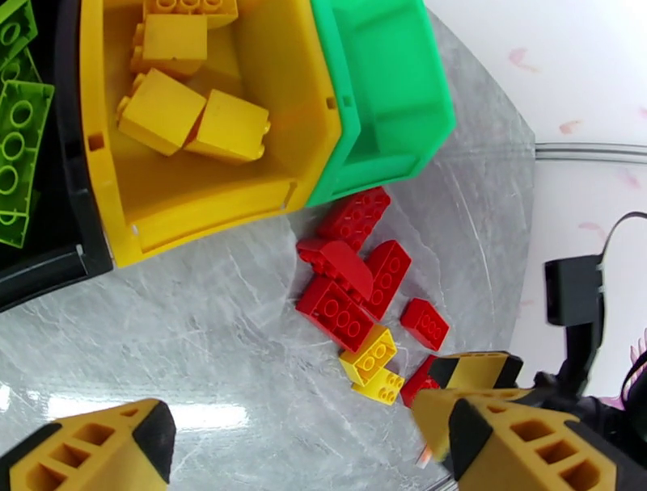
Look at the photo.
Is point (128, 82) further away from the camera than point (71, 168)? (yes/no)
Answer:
Yes.
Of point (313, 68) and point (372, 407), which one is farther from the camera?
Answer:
The more distant is point (372, 407).
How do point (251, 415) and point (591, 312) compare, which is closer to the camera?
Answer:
Point (591, 312) is closest.
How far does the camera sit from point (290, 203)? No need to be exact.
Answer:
Maybe 20 cm.
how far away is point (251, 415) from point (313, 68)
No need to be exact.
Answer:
About 24 cm, straight-line.
